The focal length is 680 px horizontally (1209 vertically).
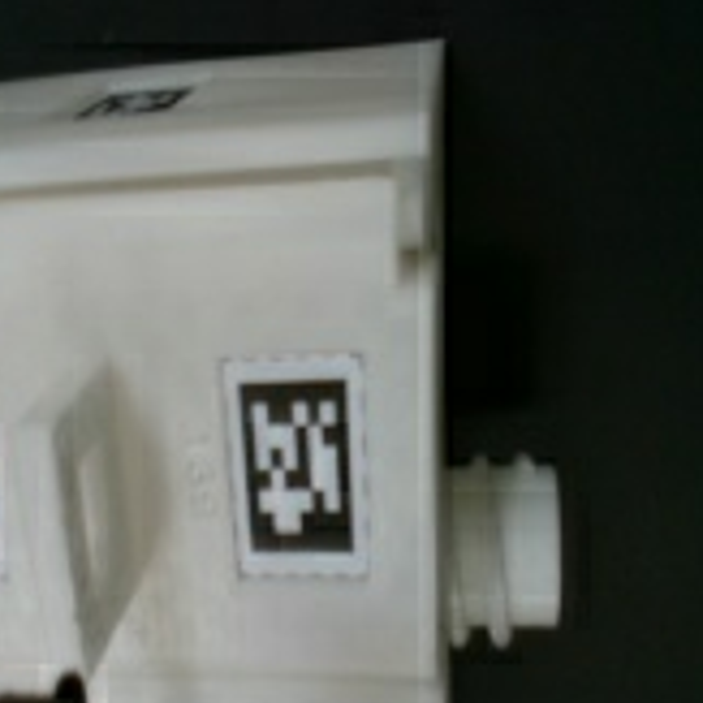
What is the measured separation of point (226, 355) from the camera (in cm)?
12.3

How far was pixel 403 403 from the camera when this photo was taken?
4.69 inches

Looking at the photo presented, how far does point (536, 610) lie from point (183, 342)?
8.0 cm

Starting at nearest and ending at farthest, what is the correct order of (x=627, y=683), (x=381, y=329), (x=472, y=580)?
(x=381, y=329) → (x=472, y=580) → (x=627, y=683)

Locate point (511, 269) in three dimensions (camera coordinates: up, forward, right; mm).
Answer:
(11, 167, 40)

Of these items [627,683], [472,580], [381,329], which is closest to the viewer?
[381,329]

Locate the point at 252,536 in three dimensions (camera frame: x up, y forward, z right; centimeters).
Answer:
(-2.0, 13.0, -1.9)

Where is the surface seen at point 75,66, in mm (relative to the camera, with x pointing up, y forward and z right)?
(40, 175, -68)

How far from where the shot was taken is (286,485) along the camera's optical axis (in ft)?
0.414

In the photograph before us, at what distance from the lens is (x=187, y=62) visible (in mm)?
171

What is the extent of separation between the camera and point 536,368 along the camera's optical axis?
17.1 cm

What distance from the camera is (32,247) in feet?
0.411

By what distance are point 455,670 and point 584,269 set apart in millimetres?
74

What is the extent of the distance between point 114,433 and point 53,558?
1.7 cm

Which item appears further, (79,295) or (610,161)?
(610,161)

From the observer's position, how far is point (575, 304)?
16.6 centimetres

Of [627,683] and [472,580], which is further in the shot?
[627,683]

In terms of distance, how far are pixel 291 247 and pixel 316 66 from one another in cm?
4.7

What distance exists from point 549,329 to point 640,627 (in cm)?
5.4

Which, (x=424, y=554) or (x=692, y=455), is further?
(x=692, y=455)

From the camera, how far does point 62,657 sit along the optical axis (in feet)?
0.391

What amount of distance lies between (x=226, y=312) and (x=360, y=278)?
0.024 meters

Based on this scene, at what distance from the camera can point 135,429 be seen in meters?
0.129
